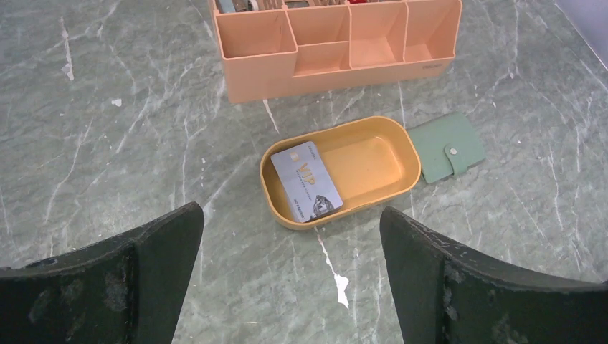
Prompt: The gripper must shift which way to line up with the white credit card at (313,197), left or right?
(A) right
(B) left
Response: A

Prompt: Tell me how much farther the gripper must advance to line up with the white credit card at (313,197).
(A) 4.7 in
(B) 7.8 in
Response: A

